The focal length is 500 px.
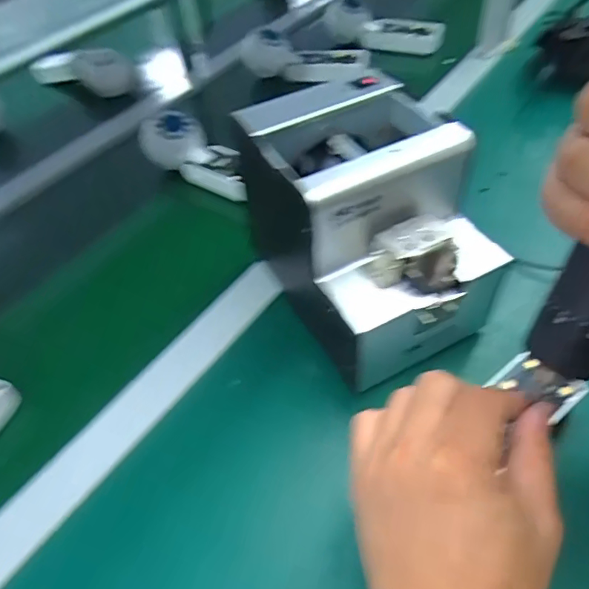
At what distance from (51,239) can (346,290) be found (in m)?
0.461

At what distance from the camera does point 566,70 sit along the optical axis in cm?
61.8

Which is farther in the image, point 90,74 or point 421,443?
point 90,74

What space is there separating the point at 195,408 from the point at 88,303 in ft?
1.209

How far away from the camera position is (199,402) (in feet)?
1.225

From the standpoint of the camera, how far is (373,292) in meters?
0.331

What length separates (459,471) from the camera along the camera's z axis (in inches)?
7.51

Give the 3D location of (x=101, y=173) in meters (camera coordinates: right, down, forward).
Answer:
(-0.230, -0.145, 0.592)

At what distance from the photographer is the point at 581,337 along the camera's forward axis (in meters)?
0.210

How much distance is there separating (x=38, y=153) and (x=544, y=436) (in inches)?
30.25

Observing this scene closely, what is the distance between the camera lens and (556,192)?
0.652 feet

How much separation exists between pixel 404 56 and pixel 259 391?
587mm

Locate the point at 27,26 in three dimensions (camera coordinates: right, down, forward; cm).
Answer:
(-59.5, -59.7, 110.6)

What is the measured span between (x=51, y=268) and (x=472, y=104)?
56.3 cm

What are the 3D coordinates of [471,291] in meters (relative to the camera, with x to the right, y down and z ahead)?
(0.119, -0.002, 0.335)

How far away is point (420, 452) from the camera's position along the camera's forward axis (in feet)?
0.672

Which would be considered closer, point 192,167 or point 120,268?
point 192,167

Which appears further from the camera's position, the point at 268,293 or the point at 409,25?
the point at 409,25

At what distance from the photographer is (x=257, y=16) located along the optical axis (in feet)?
3.311

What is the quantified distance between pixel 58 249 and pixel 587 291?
605 millimetres

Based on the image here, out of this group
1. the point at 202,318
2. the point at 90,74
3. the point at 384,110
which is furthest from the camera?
the point at 90,74

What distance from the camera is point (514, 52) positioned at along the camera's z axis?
671 millimetres

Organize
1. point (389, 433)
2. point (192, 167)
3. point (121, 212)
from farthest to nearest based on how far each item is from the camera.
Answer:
point (121, 212) → point (192, 167) → point (389, 433)
